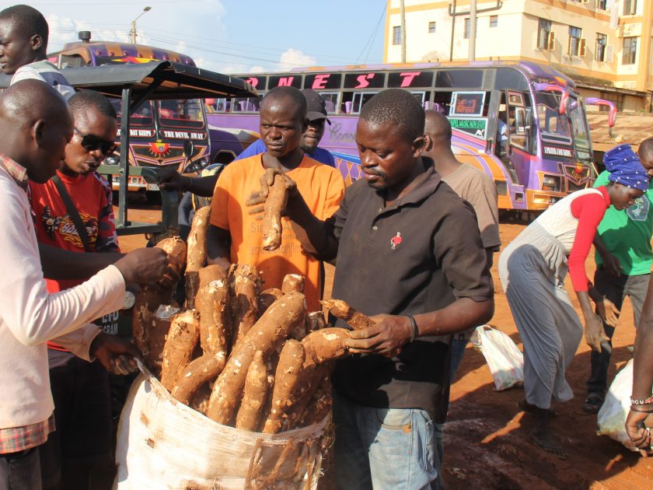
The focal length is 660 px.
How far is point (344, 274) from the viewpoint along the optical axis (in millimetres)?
2288

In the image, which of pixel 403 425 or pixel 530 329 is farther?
pixel 530 329

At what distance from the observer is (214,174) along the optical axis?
5.17 m

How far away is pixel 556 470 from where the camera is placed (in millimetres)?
3905

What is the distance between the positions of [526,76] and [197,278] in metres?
13.8

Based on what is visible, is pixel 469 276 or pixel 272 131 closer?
pixel 469 276

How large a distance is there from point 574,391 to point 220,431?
161 inches

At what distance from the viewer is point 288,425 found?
201 centimetres

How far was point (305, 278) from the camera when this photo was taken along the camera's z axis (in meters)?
2.83

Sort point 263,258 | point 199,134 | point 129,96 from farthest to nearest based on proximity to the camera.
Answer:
point 199,134 > point 129,96 > point 263,258

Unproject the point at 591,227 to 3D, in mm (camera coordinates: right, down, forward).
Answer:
(1593, -106, 4028)

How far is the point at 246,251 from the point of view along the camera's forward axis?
9.30 feet

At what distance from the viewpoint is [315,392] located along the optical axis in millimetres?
2080

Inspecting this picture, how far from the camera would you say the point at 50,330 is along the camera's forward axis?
171 centimetres

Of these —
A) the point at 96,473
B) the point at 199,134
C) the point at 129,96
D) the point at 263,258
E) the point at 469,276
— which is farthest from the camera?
the point at 199,134

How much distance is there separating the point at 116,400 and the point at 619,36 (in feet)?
138

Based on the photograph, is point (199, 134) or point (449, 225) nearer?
point (449, 225)

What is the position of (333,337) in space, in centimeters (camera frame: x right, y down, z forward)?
(2, 27, 194)

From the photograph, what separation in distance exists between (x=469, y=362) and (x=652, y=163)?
2155mm

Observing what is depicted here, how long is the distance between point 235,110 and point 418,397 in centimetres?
1783

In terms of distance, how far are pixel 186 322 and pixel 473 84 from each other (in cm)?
1418

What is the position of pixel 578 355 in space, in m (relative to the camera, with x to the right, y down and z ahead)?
(2.32, 1.02, 6.15)

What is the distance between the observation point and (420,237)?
6.74 feet
